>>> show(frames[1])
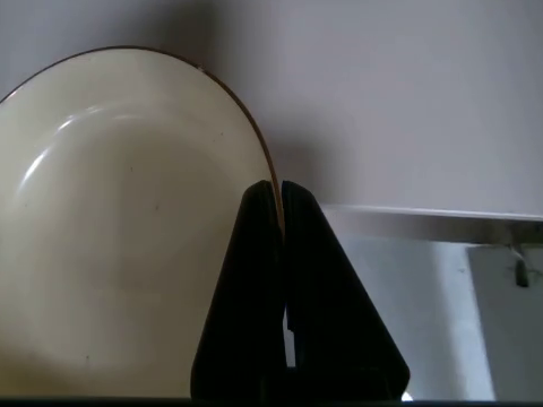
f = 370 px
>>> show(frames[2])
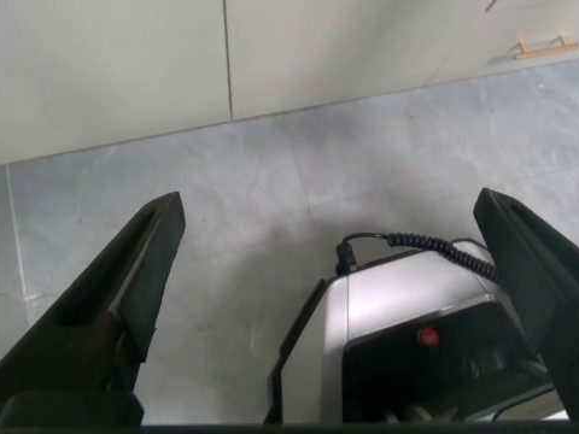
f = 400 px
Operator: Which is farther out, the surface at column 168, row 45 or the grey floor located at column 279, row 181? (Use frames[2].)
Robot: The grey floor located at column 279, row 181.
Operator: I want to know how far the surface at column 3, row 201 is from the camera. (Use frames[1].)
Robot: 0.163 m.
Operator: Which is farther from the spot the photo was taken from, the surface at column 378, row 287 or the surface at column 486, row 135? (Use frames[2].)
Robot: The surface at column 486, row 135.
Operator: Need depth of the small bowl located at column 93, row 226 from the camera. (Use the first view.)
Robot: 0.165 m.
